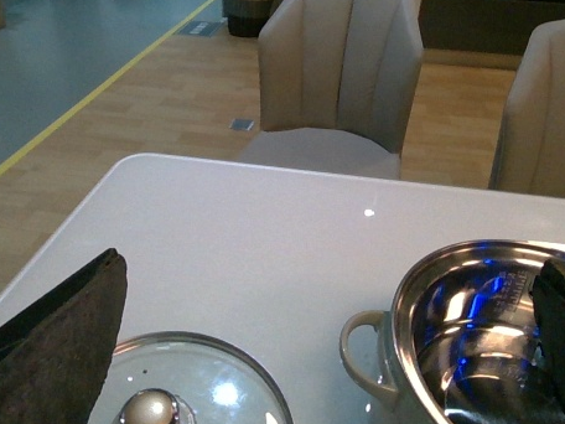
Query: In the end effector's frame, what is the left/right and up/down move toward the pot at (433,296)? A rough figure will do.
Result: Right by 12cm and down by 23cm.
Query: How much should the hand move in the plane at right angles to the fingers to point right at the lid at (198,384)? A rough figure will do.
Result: Left by 9cm and down by 34cm.
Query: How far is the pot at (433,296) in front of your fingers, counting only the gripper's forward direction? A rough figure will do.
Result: 23cm.
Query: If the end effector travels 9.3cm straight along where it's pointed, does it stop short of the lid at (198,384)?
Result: Yes.
